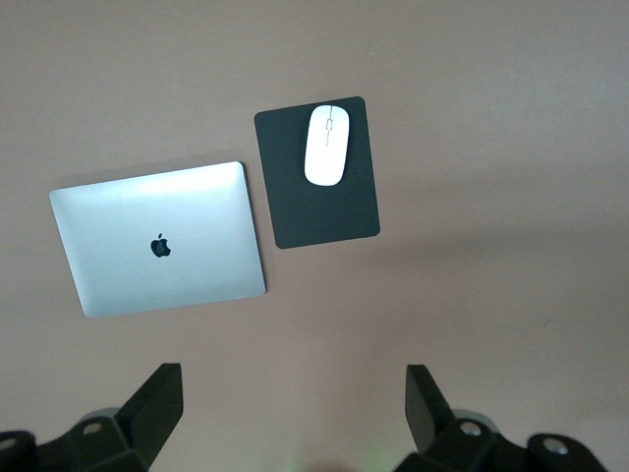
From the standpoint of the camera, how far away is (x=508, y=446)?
0.105 metres

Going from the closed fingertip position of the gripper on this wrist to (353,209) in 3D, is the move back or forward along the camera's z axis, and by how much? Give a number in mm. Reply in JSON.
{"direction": "forward", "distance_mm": 422}

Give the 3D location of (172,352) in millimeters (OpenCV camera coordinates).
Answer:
(-245, 190, 641)

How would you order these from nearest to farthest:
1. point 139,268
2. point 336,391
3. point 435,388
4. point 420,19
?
point 435,388, point 420,19, point 139,268, point 336,391

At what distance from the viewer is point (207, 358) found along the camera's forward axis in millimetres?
642

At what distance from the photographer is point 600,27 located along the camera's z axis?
0.531 meters

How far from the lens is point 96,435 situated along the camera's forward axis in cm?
10.1

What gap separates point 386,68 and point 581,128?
30.2 cm

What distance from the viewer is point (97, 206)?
0.585 m

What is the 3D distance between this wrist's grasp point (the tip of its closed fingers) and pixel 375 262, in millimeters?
453

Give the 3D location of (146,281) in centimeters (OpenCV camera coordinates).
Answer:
(-27.4, 6.7, 61.0)

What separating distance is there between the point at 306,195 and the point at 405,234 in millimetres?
166

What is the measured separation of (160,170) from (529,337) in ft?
2.133

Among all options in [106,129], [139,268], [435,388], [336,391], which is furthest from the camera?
[336,391]

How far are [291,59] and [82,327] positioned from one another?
1.798 ft

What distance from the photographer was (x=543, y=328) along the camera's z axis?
2.048 feet

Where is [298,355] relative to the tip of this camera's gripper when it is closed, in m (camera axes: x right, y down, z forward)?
(-0.022, 0.131, 0.475)

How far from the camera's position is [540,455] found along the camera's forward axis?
93 millimetres

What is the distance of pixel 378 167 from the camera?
57.4cm

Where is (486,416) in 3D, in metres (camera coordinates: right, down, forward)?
(0.293, 0.307, 0.658)

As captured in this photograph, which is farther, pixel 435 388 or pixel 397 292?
pixel 397 292

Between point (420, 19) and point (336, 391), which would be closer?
point (420, 19)

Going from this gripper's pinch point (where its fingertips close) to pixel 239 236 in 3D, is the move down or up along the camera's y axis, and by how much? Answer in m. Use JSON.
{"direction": "up", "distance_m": 0.068}

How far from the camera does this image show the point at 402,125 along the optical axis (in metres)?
0.561

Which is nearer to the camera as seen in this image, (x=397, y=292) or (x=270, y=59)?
(x=270, y=59)

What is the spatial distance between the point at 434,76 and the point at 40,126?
58.9cm

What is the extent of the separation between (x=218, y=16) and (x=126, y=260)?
391mm
